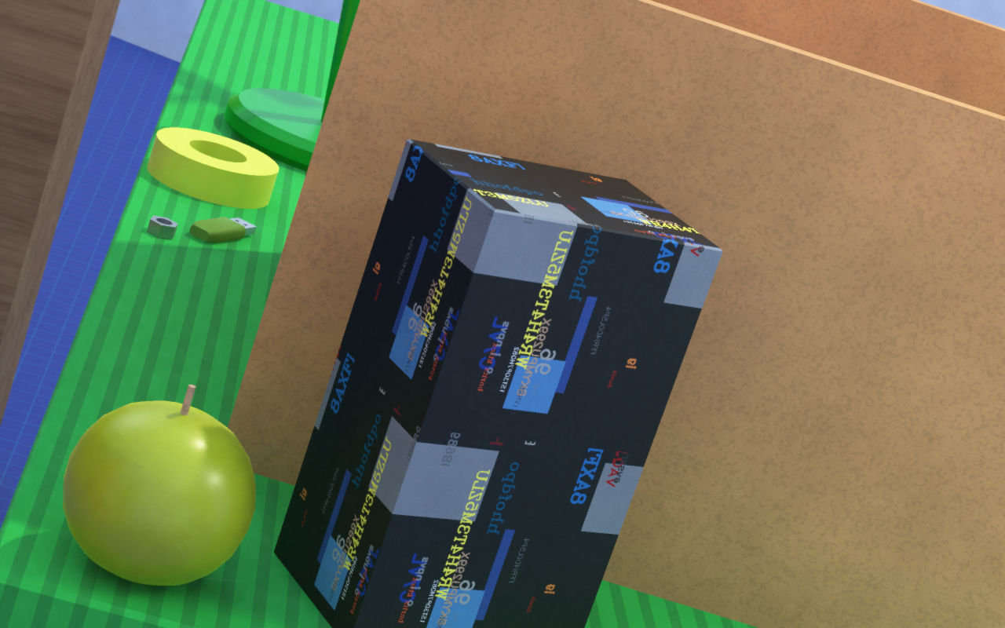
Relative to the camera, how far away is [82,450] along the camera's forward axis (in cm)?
78.0

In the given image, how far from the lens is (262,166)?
1.271 meters

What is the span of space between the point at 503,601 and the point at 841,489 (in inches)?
6.49

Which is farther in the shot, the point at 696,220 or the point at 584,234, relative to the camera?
the point at 696,220

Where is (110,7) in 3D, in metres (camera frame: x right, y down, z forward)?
(-0.399, -0.312, 2.414)

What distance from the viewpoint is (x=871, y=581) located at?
3.048 ft

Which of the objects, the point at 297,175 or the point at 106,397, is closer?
the point at 106,397

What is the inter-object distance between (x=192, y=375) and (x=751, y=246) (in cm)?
25.2

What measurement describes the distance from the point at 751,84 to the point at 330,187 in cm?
16.0

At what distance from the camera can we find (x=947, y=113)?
0.874 meters

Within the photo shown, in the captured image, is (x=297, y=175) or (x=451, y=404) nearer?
(x=451, y=404)

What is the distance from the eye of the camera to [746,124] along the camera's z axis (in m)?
0.876

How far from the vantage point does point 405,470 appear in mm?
781

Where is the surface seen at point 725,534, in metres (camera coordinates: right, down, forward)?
(0.087, 0.086, 0.924)

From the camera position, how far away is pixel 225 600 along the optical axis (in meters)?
0.805

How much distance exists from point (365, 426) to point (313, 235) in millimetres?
109

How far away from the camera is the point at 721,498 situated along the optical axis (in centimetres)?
91.9
